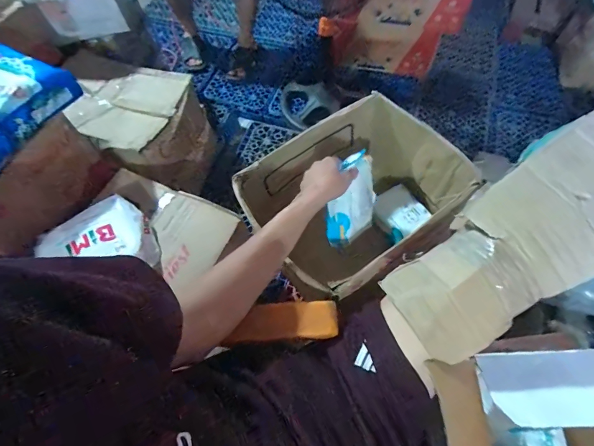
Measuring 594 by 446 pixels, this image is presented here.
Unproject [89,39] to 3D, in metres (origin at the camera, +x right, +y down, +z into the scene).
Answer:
(-0.602, -0.533, 1.005)

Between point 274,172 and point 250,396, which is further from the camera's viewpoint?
point 274,172

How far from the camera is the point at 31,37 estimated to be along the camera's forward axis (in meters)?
0.965

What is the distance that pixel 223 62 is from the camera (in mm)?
1569

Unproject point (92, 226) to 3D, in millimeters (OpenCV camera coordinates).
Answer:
(-403, 8, 681)

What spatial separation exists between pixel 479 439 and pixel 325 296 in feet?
0.872

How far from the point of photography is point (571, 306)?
815 mm

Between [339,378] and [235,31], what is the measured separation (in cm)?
173.1

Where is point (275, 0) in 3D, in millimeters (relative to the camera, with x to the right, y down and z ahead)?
(-94, -1015, 1528)

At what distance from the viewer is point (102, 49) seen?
3.412 feet

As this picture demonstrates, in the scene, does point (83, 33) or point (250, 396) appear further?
point (83, 33)

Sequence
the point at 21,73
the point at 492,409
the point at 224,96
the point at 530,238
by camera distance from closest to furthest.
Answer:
1. the point at 530,238
2. the point at 492,409
3. the point at 21,73
4. the point at 224,96

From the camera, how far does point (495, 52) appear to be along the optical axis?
1469 mm

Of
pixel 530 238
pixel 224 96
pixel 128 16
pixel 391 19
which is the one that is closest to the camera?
pixel 530 238

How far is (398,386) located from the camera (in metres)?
0.416

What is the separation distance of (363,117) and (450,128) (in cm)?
83.8

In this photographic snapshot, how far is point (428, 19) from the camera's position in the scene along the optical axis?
49.82 inches

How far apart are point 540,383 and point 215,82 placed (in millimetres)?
1504

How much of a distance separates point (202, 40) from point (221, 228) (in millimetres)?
1267

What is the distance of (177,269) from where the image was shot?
72.8 cm

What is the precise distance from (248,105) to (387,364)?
1265 millimetres

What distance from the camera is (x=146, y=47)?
49.68 inches

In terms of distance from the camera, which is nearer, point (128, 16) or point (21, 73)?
point (21, 73)
